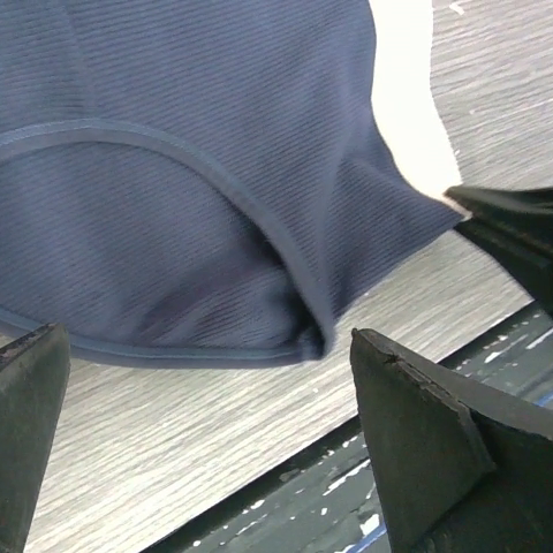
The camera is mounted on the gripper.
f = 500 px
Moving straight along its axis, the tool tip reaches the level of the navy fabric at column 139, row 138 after 2.8 inches.
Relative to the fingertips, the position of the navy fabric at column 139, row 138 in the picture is higher.
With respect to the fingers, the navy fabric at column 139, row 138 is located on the left.
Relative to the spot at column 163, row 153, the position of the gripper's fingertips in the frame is lower.
